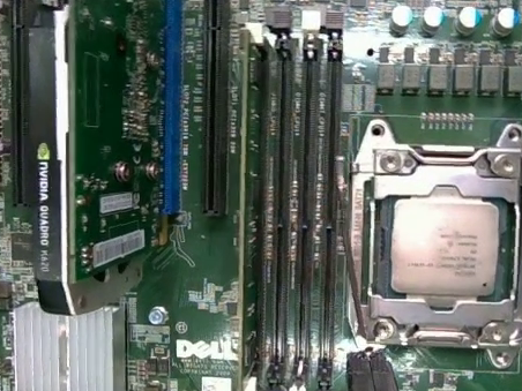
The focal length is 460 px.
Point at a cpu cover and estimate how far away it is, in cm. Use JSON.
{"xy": [440, 175], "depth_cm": 18.4}
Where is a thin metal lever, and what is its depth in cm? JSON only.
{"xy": [355, 290], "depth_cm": 19.3}
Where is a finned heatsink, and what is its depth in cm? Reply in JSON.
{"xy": [62, 351], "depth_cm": 19.2}
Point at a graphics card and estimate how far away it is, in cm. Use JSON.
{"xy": [39, 145], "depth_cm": 12.6}
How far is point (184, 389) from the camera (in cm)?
20.2
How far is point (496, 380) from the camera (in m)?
0.195
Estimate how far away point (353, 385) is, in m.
0.138
